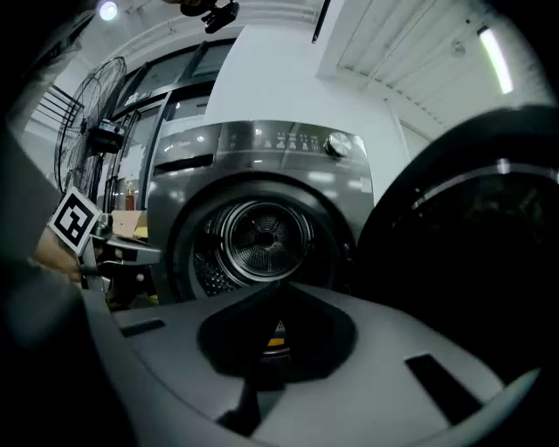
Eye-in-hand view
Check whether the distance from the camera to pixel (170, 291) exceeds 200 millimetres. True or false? true
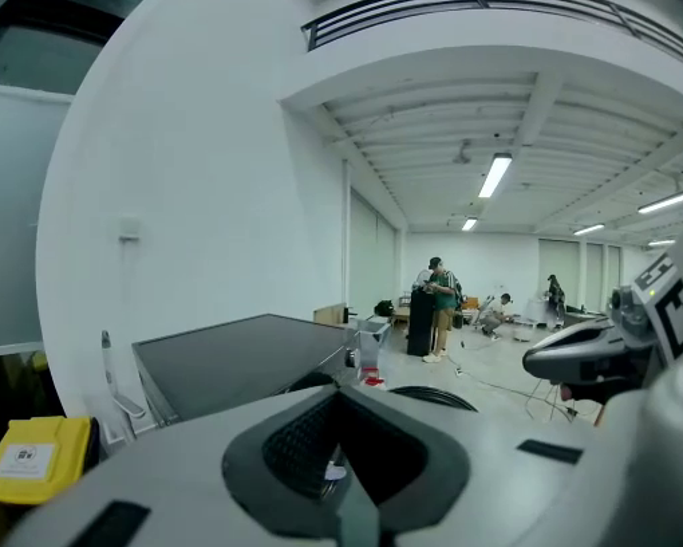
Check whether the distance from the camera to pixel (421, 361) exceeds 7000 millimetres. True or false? false
